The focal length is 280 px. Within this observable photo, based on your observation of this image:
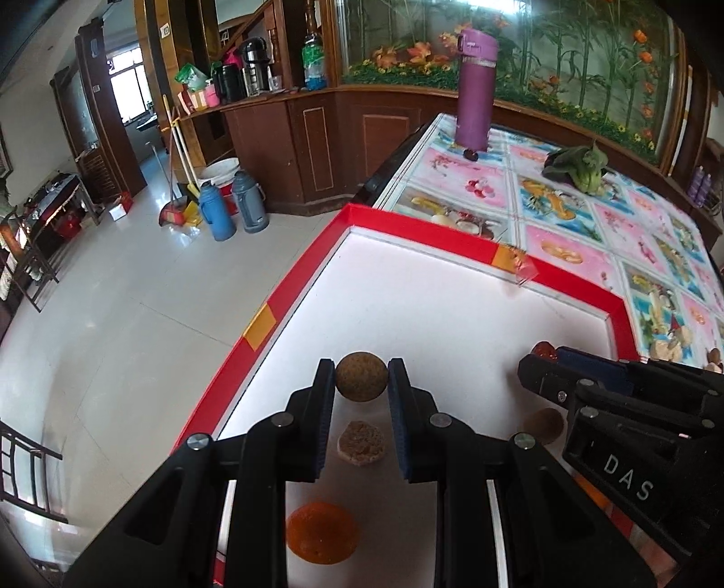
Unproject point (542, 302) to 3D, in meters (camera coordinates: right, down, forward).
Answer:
(0.147, 0.004, 0.189)

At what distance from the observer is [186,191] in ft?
5.50

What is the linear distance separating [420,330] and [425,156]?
290 millimetres

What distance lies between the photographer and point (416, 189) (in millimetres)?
291

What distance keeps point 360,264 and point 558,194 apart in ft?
1.11

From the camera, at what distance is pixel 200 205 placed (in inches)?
50.56

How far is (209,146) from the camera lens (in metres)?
1.50

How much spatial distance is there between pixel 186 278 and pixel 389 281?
146.6 centimetres

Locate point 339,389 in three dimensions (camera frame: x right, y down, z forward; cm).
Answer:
(-0.8, 3.8, 11.2)

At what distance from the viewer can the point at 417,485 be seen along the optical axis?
0.12 m

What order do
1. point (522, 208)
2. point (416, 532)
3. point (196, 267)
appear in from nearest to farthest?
point (416, 532)
point (522, 208)
point (196, 267)

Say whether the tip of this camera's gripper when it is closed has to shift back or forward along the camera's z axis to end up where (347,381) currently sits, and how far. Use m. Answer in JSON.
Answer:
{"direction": "back", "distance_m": 0.020}

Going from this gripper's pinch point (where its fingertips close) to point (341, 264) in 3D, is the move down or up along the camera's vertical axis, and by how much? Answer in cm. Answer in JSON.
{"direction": "up", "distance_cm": 6.0}

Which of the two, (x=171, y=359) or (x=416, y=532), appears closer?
(x=416, y=532)

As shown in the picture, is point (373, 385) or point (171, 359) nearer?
point (373, 385)

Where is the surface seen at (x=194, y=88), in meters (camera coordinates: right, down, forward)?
(-0.948, -1.209, 1.048)

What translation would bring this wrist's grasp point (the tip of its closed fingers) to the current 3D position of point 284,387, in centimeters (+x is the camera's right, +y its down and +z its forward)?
(-4.3, 1.6, 2.0)

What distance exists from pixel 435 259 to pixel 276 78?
1.52m

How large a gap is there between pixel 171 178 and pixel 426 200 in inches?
82.98

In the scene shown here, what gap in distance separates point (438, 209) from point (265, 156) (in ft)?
4.48

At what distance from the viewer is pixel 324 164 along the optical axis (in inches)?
53.70

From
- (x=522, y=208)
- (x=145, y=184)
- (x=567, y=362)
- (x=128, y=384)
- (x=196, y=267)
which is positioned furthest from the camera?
(x=145, y=184)

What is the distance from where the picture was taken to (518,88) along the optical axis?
32.48 inches

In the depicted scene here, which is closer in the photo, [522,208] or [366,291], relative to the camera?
[366,291]

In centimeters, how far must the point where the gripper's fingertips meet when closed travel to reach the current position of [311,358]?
4.2

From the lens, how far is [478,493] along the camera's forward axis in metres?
0.05

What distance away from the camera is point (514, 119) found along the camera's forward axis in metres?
0.88
